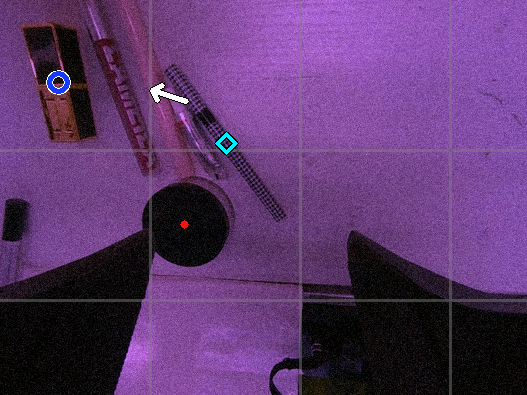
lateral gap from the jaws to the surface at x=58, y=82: 128 millimetres to the left.
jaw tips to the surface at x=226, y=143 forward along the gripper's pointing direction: 90 millimetres.
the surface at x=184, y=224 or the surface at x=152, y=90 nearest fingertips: The surface at x=184, y=224.
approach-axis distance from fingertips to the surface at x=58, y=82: 110 millimetres.
